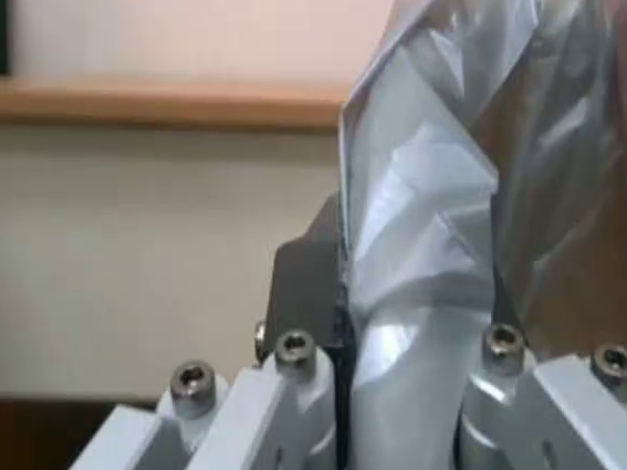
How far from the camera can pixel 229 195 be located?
35.6 centimetres

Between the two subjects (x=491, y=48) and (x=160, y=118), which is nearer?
(x=491, y=48)

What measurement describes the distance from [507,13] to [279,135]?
24.1 centimetres

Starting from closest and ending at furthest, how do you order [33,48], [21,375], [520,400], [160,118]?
[520,400] → [160,118] → [21,375] → [33,48]

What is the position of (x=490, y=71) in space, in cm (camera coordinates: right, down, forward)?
(4.1, -2.9, 12.3)

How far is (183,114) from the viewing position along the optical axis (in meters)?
0.329

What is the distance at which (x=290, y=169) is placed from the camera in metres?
0.354

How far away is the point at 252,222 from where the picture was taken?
360mm

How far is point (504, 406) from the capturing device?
0.319ft

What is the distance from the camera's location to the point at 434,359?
0.108 meters

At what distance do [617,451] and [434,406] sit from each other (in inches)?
1.42

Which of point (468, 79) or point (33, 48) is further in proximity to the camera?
point (33, 48)

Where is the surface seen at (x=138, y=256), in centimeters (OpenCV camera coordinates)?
(-11.8, 1.0, 37.1)

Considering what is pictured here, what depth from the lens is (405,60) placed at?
0.128 m

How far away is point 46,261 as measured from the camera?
1.242 feet

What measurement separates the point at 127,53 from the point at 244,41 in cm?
14.4

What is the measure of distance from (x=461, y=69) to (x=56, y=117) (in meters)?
0.296

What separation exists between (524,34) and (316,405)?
7.8 centimetres

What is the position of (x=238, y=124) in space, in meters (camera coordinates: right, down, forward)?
(-0.046, -0.052, 0.336)

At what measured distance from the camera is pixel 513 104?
0.126m

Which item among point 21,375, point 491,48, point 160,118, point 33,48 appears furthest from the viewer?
point 33,48

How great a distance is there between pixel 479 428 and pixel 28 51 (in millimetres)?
706

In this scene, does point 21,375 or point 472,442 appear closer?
point 472,442
